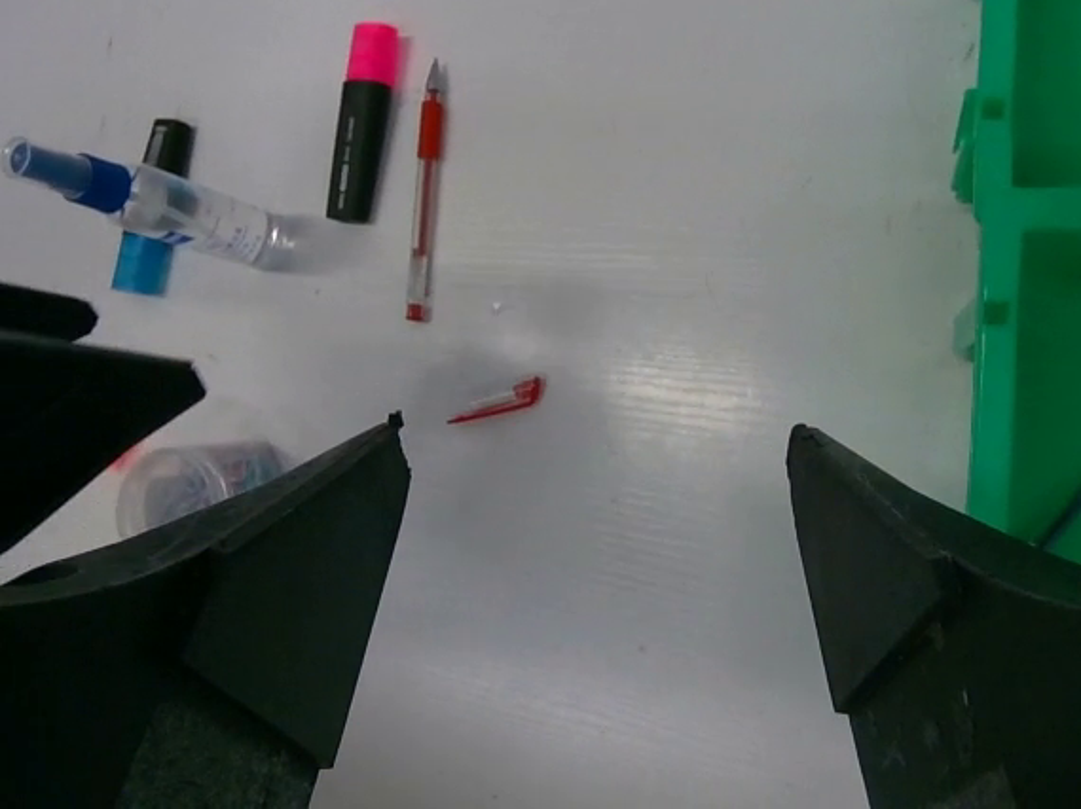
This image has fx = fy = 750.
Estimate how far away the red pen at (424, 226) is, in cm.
39.2
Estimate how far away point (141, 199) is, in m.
0.326
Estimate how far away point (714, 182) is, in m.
0.331
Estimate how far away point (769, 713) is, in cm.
29.5
